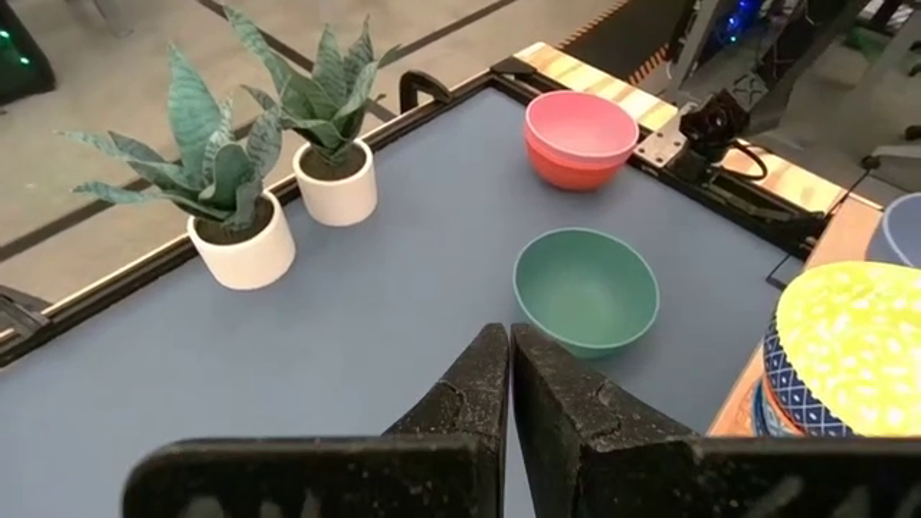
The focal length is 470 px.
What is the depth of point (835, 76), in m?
2.728
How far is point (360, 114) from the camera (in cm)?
49.4
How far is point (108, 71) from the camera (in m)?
2.378
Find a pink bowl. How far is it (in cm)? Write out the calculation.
Pixel: (579, 127)
Opposite edges: (526, 121), (637, 134)
Size in the image = √((637 - 526)² + (134 - 121)²) = 112 px
Actual size ≈ 15.1 cm
Distance from the camera = focal length · actual size / size in the image = 470 · 15.1 / 112 = 63.4 cm
